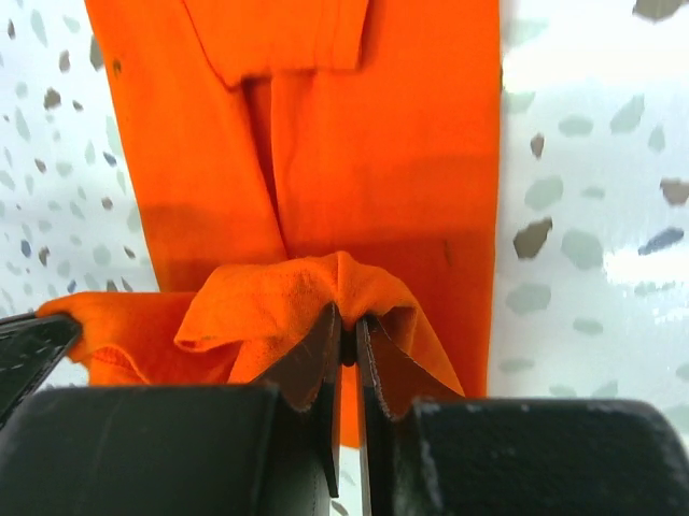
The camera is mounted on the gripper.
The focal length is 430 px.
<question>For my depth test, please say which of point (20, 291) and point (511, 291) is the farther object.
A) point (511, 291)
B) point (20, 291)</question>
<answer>B</answer>
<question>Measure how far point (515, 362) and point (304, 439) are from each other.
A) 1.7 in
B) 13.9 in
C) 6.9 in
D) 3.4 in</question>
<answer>C</answer>
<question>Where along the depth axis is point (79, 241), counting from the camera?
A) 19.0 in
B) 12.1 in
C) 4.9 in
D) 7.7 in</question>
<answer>B</answer>
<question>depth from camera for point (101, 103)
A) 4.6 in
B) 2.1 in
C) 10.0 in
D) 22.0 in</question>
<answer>C</answer>
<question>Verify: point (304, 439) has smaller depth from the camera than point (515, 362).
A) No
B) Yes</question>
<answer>B</answer>
